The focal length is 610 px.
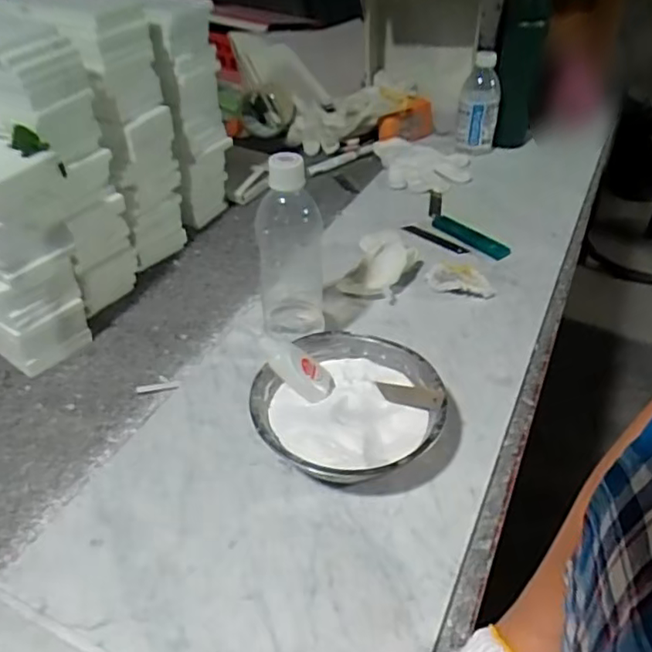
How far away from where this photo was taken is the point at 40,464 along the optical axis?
550mm

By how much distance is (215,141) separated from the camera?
0.858m

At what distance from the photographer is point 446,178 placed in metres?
0.998

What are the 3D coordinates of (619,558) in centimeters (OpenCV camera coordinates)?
(9.9, 7.8, 20.4)

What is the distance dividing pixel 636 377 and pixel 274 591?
1.722 m

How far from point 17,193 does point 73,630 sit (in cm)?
38.2

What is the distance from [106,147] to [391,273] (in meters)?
0.348

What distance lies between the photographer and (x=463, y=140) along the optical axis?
1.073m

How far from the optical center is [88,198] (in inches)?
26.16

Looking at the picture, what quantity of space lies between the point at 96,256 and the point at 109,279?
0.123 ft

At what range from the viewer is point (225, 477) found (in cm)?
52.3

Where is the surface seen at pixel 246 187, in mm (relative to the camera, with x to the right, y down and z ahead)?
(-125, -218, 959)

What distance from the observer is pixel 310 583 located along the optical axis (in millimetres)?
447

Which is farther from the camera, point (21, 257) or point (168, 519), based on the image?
point (21, 257)

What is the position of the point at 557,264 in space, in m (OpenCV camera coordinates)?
(0.301, -0.080, 0.792)

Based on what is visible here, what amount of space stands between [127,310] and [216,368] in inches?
6.95

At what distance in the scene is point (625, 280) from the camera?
240.9cm

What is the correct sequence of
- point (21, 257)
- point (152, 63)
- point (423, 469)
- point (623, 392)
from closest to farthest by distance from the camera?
point (423, 469) → point (21, 257) → point (152, 63) → point (623, 392)

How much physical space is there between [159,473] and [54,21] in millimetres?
526

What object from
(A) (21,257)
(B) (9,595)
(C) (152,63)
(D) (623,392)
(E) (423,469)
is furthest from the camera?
(D) (623,392)

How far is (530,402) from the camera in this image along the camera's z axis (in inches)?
24.01

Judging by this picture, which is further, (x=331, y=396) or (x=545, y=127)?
(x=545, y=127)
